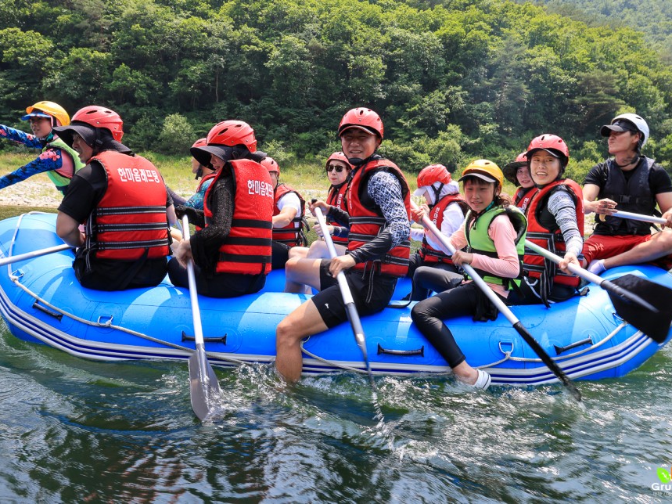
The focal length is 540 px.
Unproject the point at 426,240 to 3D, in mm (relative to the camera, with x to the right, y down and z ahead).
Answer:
(1008, -126, 6043)

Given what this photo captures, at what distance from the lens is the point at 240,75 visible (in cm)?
3969

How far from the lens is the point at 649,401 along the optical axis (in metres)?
4.48

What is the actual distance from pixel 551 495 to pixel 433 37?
45119 mm

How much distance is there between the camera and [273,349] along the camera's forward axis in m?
4.45

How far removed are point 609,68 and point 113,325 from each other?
178ft

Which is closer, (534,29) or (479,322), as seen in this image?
(479,322)

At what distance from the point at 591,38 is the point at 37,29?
2067 inches

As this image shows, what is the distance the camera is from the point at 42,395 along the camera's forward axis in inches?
163

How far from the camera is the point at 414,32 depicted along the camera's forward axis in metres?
45.3

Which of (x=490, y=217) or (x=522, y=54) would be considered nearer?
(x=490, y=217)

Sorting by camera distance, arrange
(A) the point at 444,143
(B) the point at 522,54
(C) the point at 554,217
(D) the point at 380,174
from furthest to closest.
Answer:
1. (B) the point at 522,54
2. (A) the point at 444,143
3. (C) the point at 554,217
4. (D) the point at 380,174

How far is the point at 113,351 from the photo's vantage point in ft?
14.9

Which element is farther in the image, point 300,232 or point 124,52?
point 124,52

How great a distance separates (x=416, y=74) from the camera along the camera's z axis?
137 feet

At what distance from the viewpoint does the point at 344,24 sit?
40.8m

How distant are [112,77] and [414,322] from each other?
40.0m

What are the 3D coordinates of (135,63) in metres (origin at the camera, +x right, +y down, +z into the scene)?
(-15.05, -14.14, 40.45)

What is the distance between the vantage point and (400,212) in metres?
4.02

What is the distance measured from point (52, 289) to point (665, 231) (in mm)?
5871

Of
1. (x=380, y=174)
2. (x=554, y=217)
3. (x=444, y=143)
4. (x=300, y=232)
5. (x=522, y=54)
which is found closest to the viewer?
(x=380, y=174)

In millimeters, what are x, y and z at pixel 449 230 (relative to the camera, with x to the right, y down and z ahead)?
(1210, -230, 5808)

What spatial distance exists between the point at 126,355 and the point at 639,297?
13.5ft
